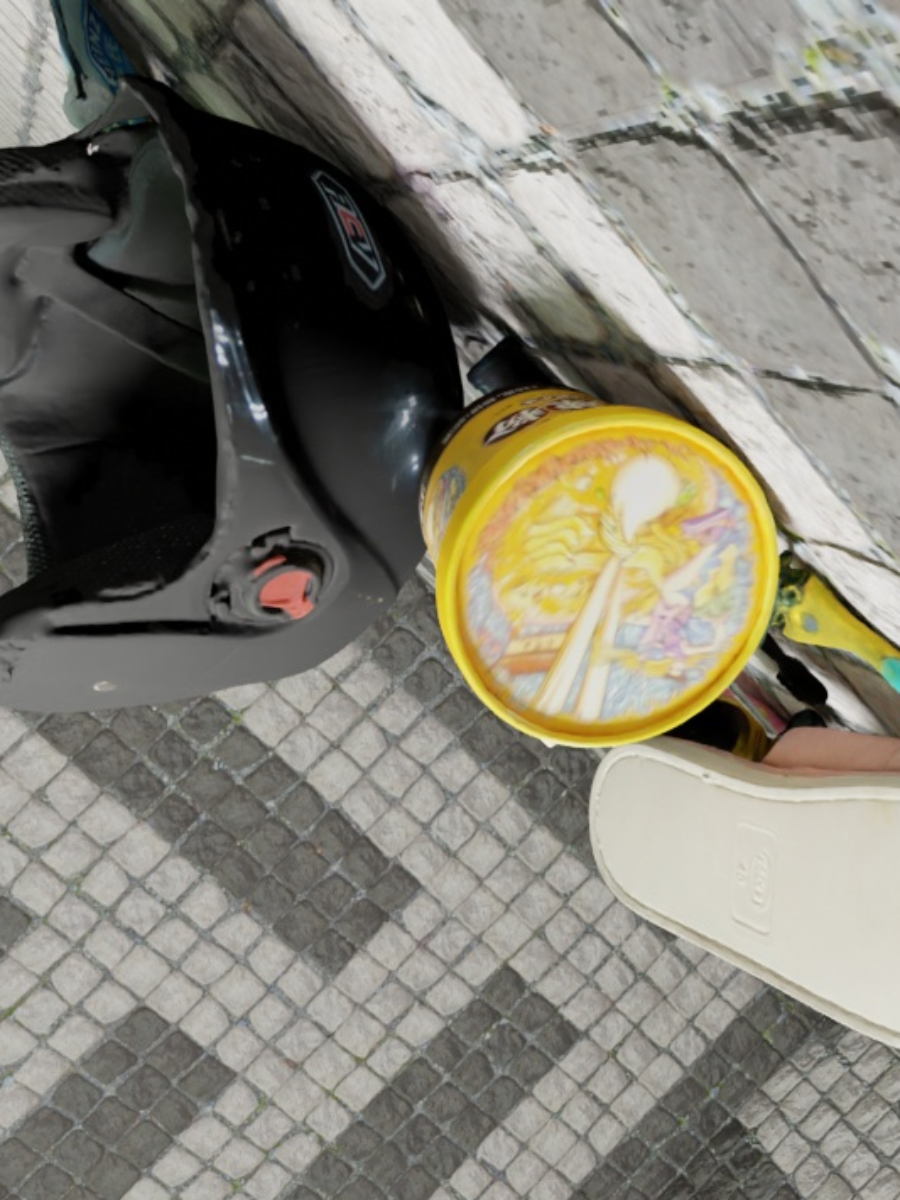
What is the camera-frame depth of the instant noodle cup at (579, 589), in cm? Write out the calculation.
Edges: (575, 390), (575, 747)
Physical size across the view ≈ 13.1 cm
Apparent size = 747 − 390 = 357 px
Focal length ≈ 1550 px
Distance = focal length × physical size ÷ apparent size = 1550 × 13.1 ÷ 357 = 56.9 cm
